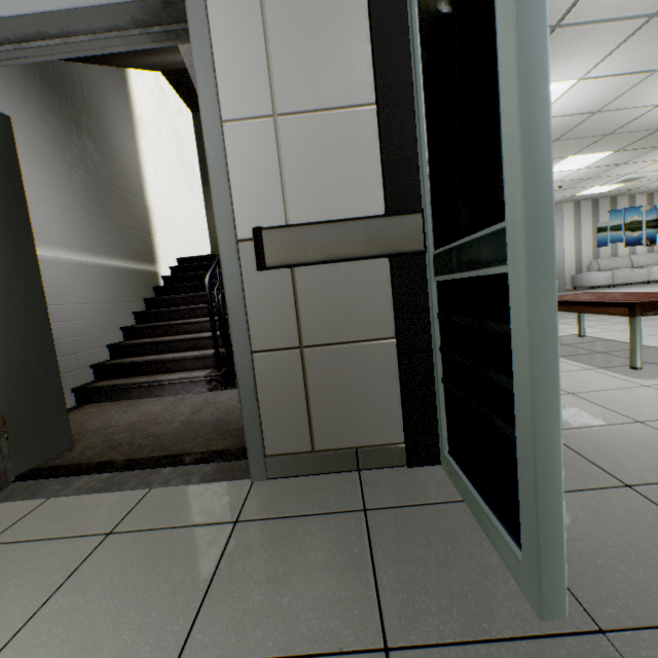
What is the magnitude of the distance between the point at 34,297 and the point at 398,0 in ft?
8.10

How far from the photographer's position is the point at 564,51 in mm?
3754

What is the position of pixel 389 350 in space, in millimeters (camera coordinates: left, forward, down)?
(-275, 1503, 96)

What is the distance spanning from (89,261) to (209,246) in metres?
3.96

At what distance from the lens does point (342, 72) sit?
4.53 ft

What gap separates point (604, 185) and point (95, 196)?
1305cm

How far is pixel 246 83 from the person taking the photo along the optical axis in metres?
1.39

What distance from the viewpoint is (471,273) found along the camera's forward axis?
1025 mm

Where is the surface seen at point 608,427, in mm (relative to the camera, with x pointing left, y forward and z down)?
(-1452, 1712, 511)

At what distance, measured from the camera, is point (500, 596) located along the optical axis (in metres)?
0.87

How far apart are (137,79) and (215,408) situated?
5521 millimetres

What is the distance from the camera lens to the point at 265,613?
89 cm

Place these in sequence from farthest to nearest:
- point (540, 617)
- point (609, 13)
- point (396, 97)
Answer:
point (609, 13), point (396, 97), point (540, 617)

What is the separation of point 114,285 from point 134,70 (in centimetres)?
358

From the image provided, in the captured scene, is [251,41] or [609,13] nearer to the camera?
[251,41]

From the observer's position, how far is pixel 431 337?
146 cm

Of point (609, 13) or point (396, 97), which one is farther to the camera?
point (609, 13)

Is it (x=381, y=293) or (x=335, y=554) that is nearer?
(x=335, y=554)

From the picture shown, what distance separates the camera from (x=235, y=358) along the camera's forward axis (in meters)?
1.49

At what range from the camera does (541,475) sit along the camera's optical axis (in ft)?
2.49

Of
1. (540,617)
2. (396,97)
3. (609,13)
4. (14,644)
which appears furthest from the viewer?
(609,13)

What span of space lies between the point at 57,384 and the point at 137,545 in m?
1.44

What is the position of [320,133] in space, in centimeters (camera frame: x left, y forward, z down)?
(4, 141, -84)
